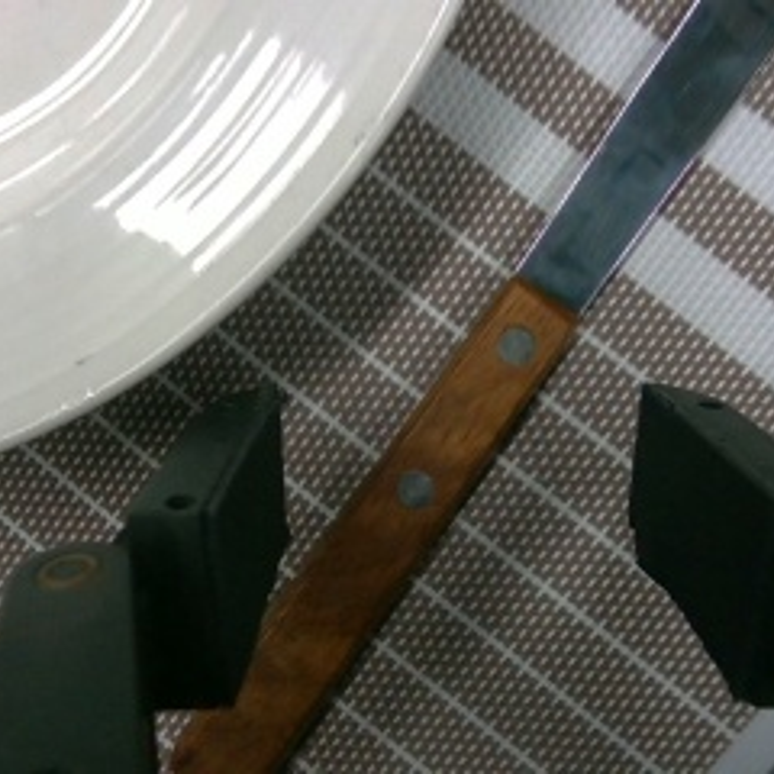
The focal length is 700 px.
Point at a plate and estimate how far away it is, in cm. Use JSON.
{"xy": [30, 175], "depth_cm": 11.0}
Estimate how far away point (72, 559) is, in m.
0.066
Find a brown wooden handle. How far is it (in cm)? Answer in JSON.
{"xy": [330, 611], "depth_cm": 11.1}
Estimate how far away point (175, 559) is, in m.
0.069
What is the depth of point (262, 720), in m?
0.102
